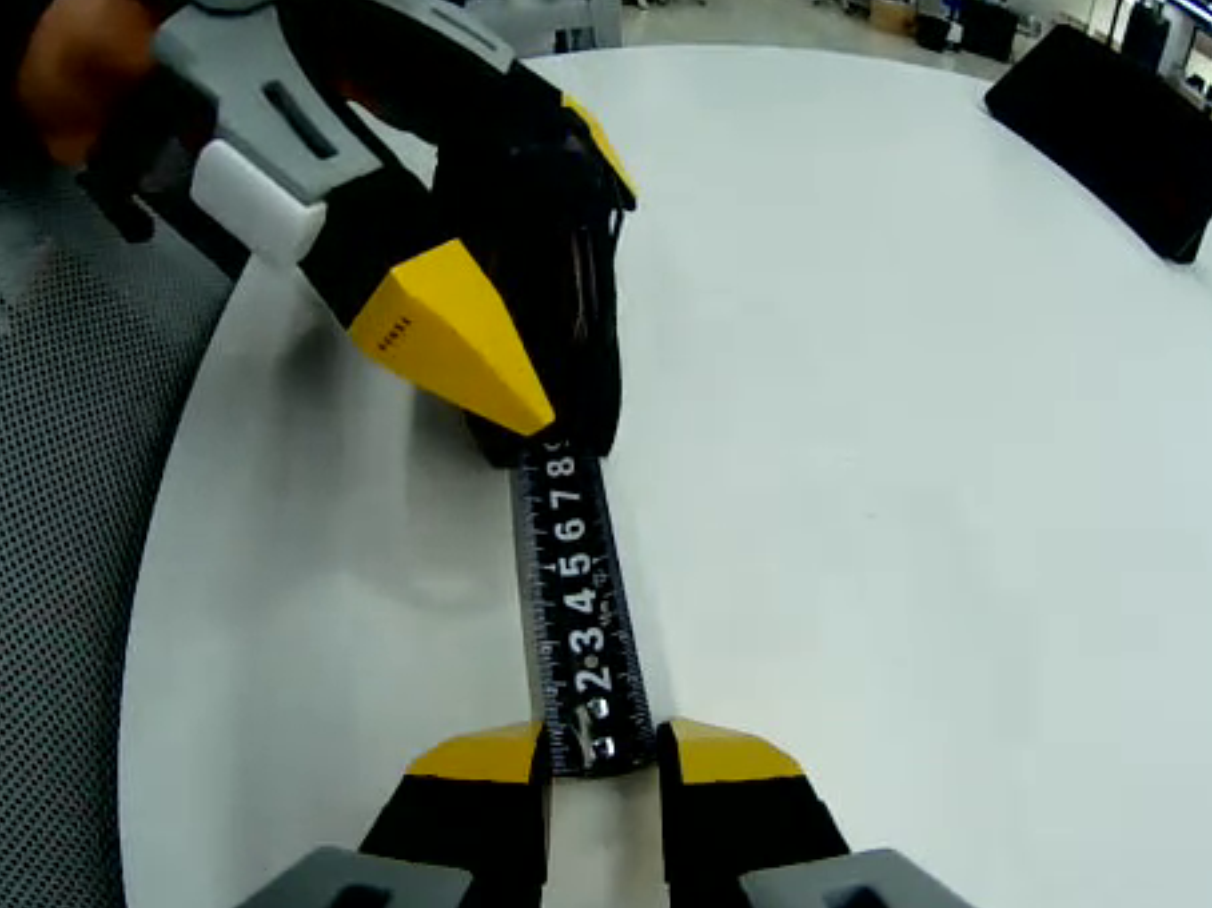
How wide is the blade, for grasping purposes in cm?
Answer:
2.3 cm
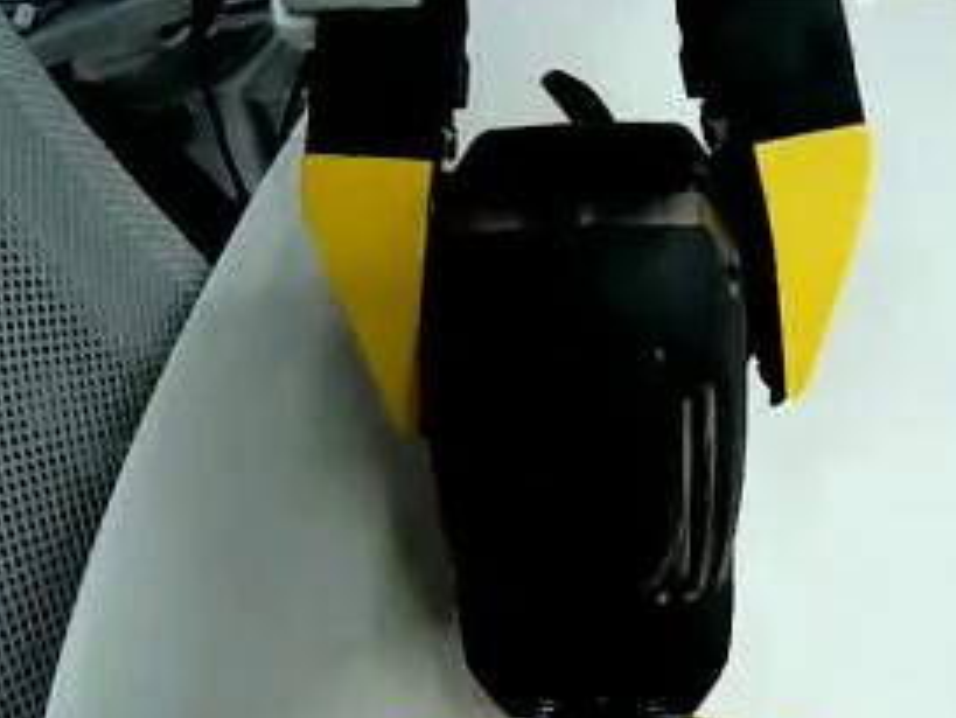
How wide is the case, for grasping purposes in cm?
Answer:
4.4 cm
